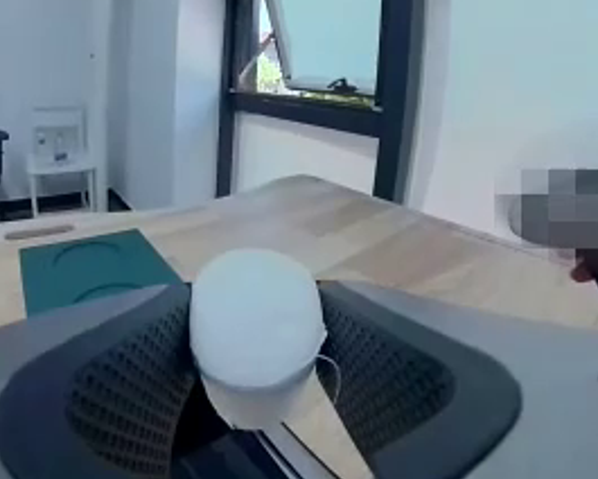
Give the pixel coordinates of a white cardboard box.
Not in view.
The teal box — depth? Roughly is fine.
About 34 cm.
